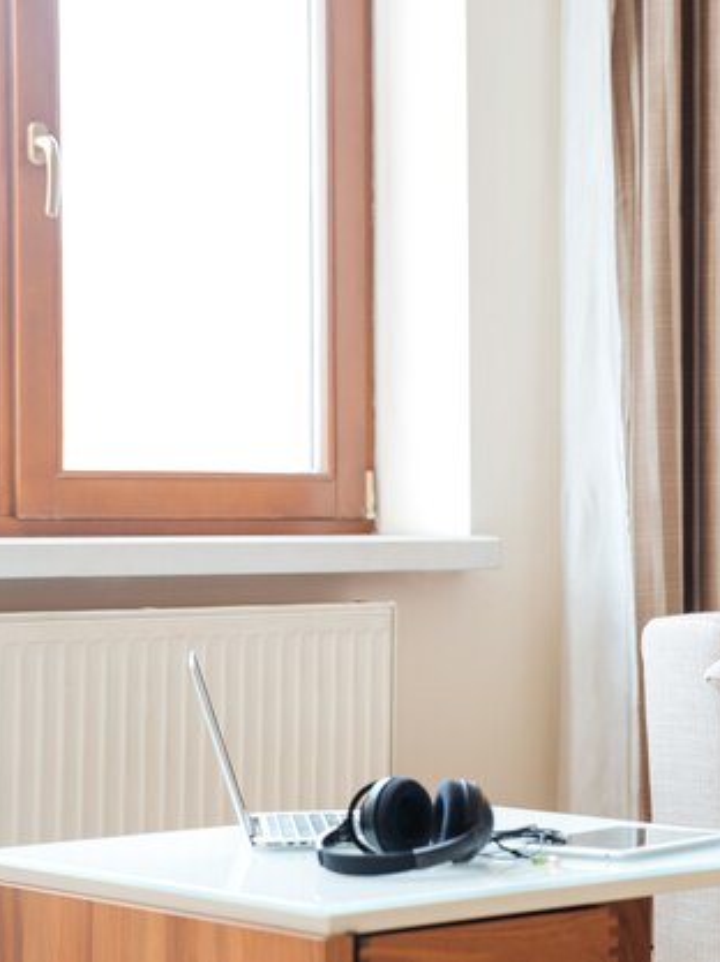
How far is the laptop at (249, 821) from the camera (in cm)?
190.9
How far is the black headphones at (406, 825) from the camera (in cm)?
169.6
